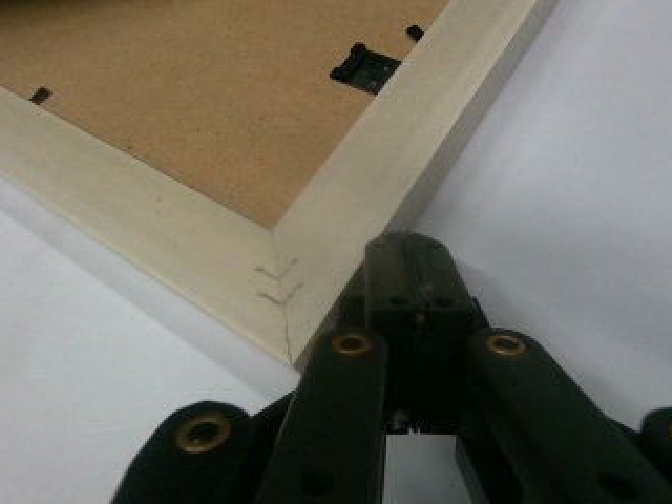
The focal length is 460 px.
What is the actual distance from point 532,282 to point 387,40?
8.1 cm

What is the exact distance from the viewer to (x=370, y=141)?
0.335 feet

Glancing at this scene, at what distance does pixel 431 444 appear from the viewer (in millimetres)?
83

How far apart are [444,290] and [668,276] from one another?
6.8 cm

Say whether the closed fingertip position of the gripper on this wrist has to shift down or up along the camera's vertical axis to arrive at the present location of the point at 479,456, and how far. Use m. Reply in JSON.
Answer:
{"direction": "down", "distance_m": 0.025}

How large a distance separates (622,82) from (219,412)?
0.14 metres

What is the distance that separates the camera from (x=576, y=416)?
5.4cm

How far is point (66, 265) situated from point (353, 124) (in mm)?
93

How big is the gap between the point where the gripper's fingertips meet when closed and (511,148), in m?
0.05

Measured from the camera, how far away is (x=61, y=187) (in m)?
0.12

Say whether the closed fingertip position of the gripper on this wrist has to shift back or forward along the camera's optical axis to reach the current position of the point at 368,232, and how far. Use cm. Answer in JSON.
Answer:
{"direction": "back", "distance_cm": 2.0}

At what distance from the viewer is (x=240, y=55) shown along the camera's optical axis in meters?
0.15

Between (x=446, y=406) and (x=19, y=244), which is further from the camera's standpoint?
(x=19, y=244)

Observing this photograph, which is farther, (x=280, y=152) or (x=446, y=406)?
(x=280, y=152)

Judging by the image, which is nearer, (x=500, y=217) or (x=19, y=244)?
(x=500, y=217)

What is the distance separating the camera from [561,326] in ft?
0.34

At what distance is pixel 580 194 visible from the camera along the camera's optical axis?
11.9cm

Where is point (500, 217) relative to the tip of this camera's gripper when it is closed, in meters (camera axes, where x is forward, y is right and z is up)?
(0.008, 0.030, 0.016)

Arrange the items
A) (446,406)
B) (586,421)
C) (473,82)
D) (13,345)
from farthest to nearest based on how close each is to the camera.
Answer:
(13,345) > (473,82) > (446,406) > (586,421)

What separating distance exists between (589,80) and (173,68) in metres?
0.13

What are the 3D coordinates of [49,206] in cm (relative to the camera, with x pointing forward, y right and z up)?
(13.9, -8.5, 1.3)

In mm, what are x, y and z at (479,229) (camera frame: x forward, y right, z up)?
(119, 38, 6)

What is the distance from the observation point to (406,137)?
9.9cm

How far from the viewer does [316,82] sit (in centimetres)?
12.9

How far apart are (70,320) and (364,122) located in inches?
3.75

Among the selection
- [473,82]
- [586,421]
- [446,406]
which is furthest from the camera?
[473,82]

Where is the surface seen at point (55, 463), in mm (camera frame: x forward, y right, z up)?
(110, -66, -50)
